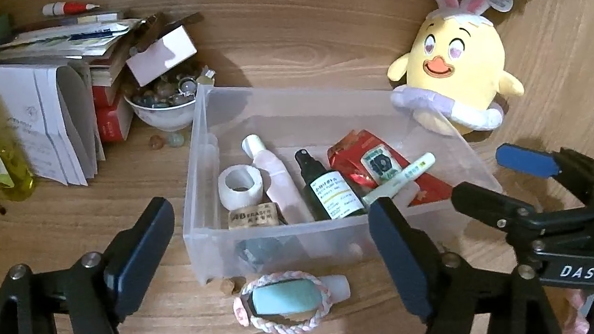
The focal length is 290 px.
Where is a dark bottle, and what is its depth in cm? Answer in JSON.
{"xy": [330, 199], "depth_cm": 22.0}
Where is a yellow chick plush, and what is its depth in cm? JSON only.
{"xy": [453, 65], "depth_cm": 30.6}
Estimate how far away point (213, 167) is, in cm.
27.7
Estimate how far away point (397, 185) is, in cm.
23.8
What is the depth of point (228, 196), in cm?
23.1
